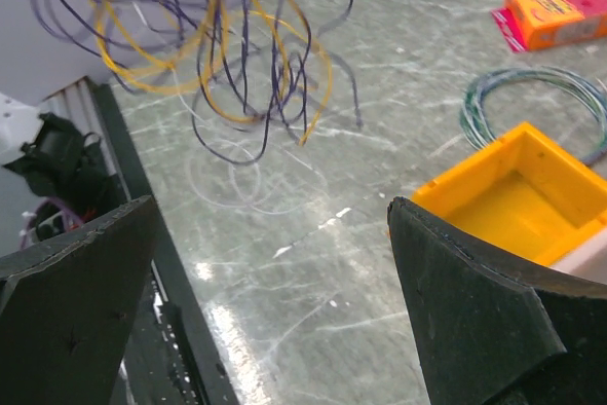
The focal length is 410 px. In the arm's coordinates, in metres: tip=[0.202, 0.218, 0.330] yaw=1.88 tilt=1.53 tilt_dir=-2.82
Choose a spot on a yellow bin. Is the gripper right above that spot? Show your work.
Yellow bin: at (521, 194)
Spot straight below the gripper: (360, 366)
Error right in the image ≈ 0.199 m
Error up in the image ≈ 0.165 m
Image right, in the arm's axes = (cos(yaw), sin(yaw)) = (cos(1.88), sin(1.88)) = (-0.304, 0.953)
Image up, in the arm's axes = (-sin(yaw), cos(yaw)) = (-0.953, -0.304)
Move = error right · image right + error up · image up = 0.199 · (-0.304, 0.953) + 0.165 · (-0.953, -0.304) = (-0.218, 0.139) m
New position = tip + move = (0.202, 0.218) + (-0.218, 0.139) = (-0.016, 0.357) m
Length of the move = √((-0.218)² + 0.139²) = 0.259 m
Lined up (within 0.02 m)? 0.259 ≥ 0.02, so no
